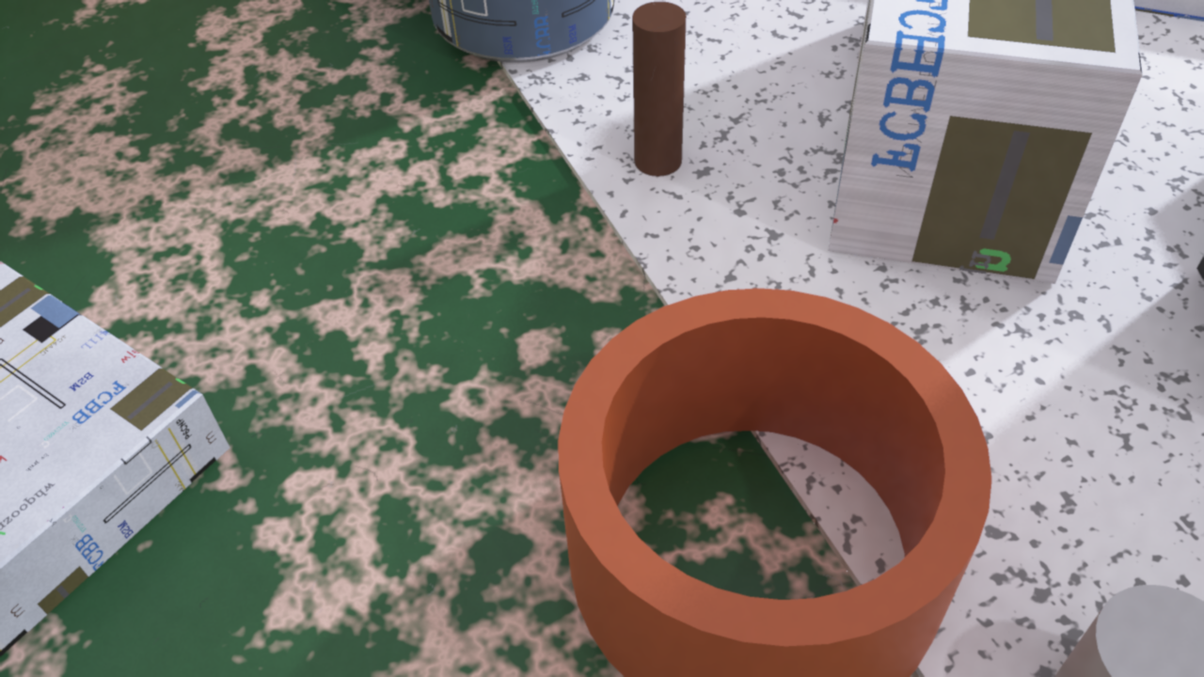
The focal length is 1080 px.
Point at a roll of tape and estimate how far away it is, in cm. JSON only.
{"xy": [803, 395], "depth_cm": 28.6}
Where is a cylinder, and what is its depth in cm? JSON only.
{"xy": [658, 86], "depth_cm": 34.5}
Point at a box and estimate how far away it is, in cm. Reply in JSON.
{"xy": [982, 130], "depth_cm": 29.9}
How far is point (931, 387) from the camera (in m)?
0.251
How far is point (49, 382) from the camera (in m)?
0.292
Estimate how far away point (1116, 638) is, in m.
0.225
